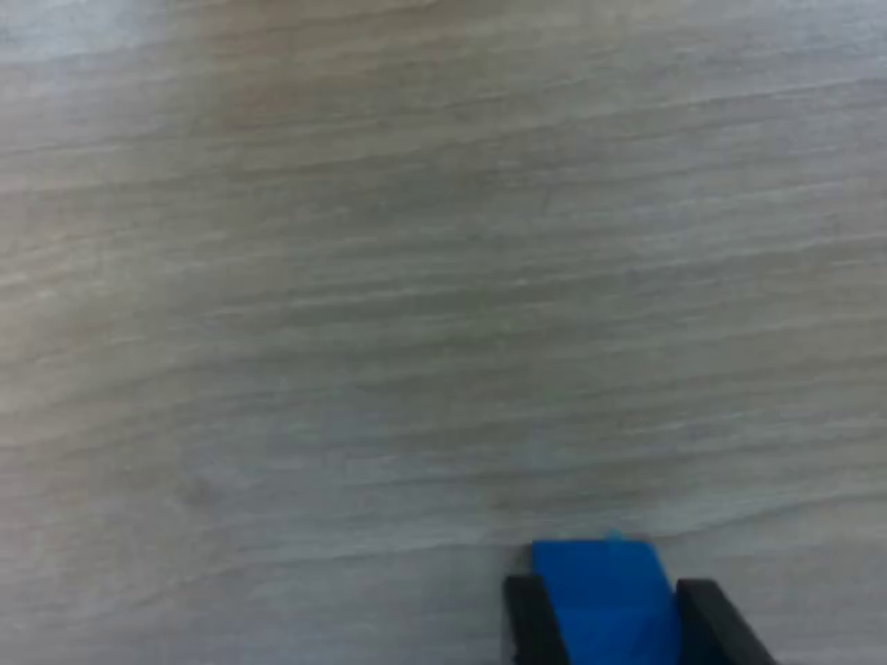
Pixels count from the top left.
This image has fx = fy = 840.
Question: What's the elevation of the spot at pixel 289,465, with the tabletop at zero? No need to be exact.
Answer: 0 millimeters

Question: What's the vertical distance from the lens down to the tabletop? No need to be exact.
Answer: 164 millimeters

